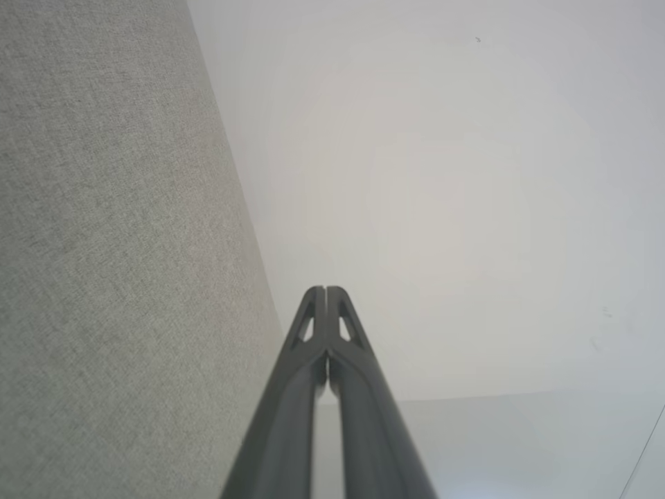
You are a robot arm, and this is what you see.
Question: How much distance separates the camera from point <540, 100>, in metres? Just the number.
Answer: 0.522

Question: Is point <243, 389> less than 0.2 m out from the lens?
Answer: nope

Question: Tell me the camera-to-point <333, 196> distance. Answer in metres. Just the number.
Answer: 0.626

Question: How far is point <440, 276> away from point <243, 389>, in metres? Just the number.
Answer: 0.478

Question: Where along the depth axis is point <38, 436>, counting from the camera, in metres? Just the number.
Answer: 0.140

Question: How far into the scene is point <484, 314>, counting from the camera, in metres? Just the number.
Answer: 0.724

